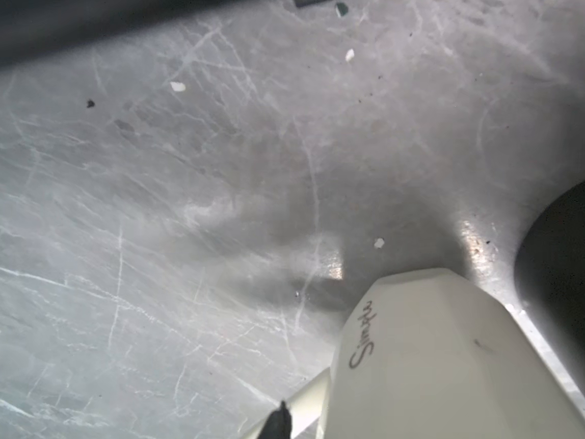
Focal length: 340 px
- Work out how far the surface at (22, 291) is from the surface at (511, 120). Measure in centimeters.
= 24.9
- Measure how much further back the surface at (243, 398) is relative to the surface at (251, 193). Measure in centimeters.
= 4.4
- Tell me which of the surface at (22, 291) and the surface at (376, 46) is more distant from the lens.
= surface at (22, 291)
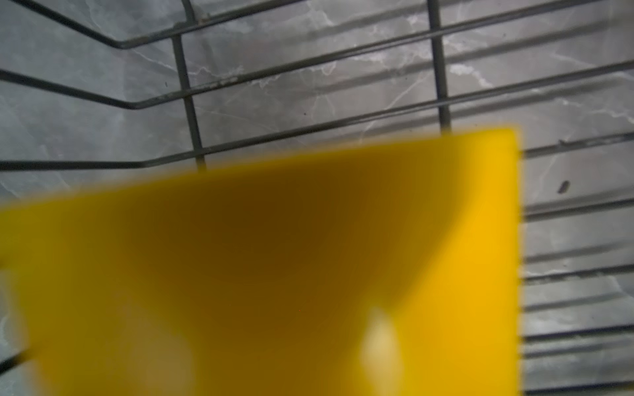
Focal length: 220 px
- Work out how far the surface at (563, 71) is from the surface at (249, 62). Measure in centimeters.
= 15.6
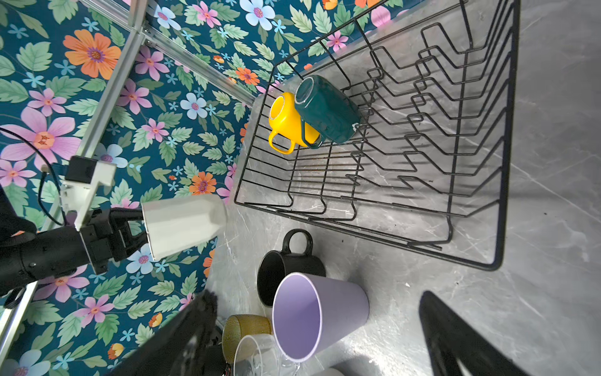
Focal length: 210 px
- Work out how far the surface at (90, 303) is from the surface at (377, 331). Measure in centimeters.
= 76.9
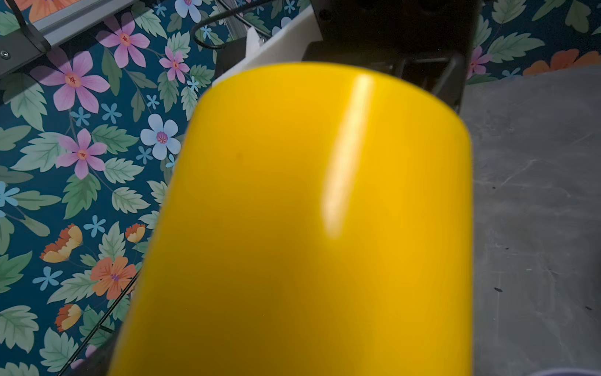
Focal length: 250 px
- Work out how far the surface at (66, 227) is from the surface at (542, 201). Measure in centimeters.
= 67.1
